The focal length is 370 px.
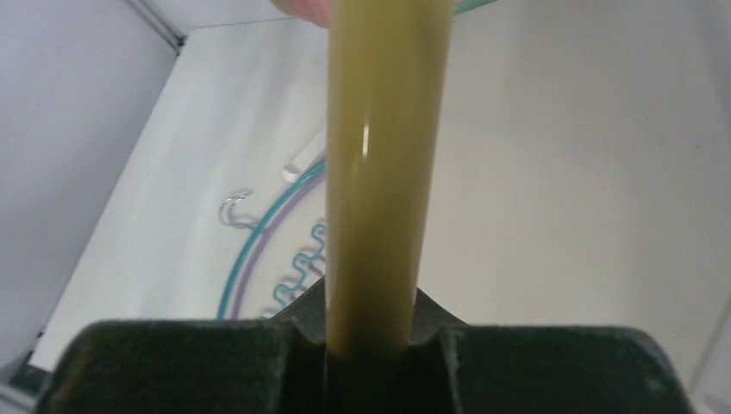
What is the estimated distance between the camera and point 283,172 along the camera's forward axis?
0.58 meters

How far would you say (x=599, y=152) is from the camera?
450 millimetres

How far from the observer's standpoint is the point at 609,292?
1.283 feet

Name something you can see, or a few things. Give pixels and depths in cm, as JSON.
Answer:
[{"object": "white table", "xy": [560, 172], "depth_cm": 45.5}]

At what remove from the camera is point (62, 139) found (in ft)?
2.20

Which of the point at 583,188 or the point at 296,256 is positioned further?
the point at 296,256

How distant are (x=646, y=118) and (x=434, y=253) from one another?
0.31 metres

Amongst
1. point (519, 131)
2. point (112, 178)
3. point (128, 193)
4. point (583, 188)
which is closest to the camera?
point (583, 188)

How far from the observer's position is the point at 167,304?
55.2 cm

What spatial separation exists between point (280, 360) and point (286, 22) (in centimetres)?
80.5

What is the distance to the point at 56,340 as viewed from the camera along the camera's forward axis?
1.932 ft

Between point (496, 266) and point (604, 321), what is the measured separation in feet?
0.39

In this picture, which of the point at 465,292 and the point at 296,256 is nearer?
the point at 465,292

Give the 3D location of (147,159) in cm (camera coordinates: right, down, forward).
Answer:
(-41.4, -8.9, 69.2)

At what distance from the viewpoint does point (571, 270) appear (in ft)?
1.34

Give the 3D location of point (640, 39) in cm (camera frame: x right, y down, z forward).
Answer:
(36.4, -22.5, 49.1)

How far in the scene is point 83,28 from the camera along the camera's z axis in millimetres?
683

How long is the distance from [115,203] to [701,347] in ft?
2.81
